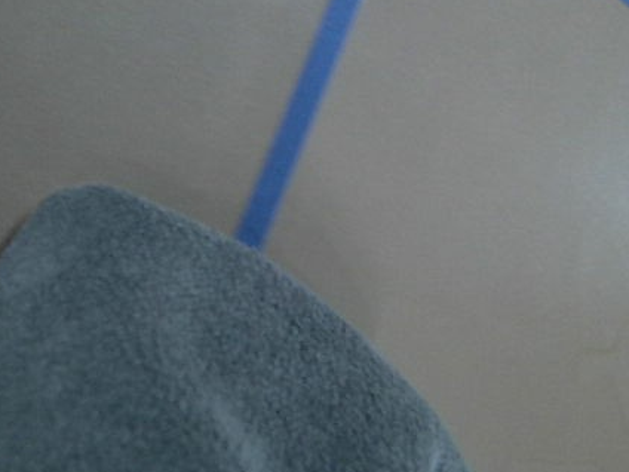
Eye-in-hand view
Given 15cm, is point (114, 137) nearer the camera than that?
No
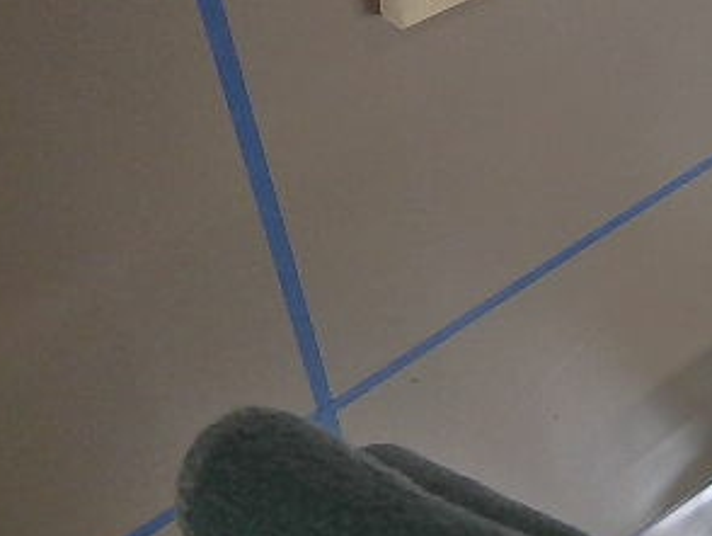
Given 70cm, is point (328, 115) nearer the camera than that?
Yes
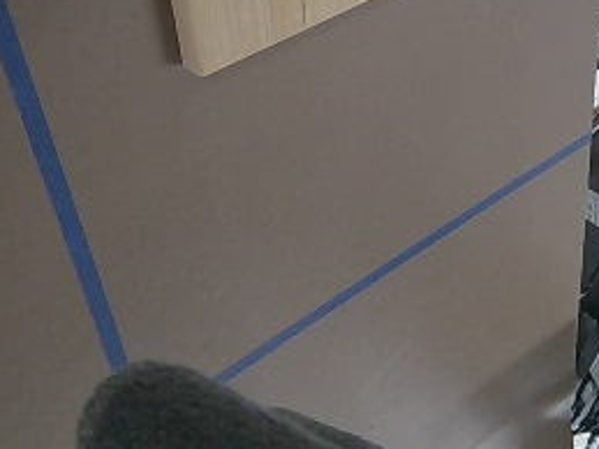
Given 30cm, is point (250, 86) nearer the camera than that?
No
